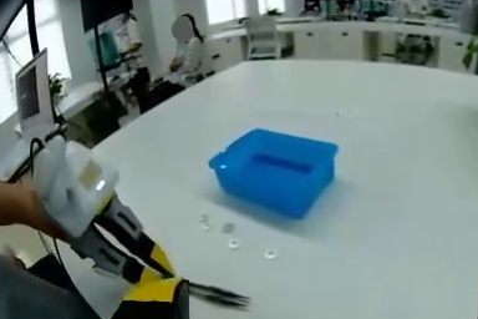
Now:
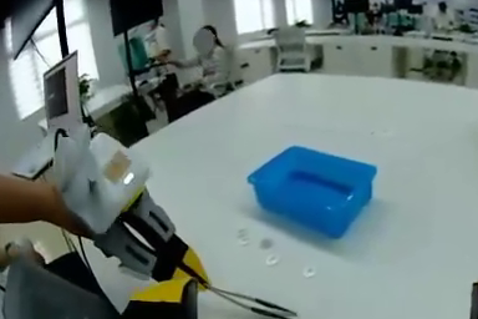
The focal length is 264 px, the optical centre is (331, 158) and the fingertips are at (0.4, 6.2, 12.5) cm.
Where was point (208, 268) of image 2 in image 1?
[173, 262]
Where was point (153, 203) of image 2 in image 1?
[121, 204]
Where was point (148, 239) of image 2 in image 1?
[119, 239]
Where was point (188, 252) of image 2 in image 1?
[155, 248]
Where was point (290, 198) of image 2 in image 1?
[252, 181]
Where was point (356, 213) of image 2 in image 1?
[318, 193]
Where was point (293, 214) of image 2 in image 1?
[255, 197]
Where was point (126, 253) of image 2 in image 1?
[99, 255]
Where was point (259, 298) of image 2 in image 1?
[215, 287]
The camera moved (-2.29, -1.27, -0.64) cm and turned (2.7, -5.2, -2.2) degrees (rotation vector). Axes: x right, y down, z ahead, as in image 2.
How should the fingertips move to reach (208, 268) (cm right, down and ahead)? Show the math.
Same point in image 1: (173, 262)
Lens distortion: too large to triangulate
Depth by eye ~ 29.9 cm
Right of the camera ~ -16.2 cm
Down from the camera ~ 14.4 cm
Offset = (right, down, depth) - fingertips = (-16.2, 14.4, 29.9) - (0.4, 6.2, 12.5) = (-16.6, 8.2, 17.4) cm
If I closed now, would that point be between the fingertips? no
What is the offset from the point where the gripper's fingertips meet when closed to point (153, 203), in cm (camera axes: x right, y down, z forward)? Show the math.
Same point in image 1: (121, 204)
Lens distortion: too large to triangulate
Depth by eye ~ 21.8 cm
Right of the camera ~ -17.8 cm
Down from the camera ~ 4.5 cm
Offset = (right, down, depth) - fingertips = (-17.8, 4.5, 21.8) - (0.4, 6.2, 12.5) = (-18.2, -1.7, 9.3) cm
If I closed now, would that point be between the fingertips? no
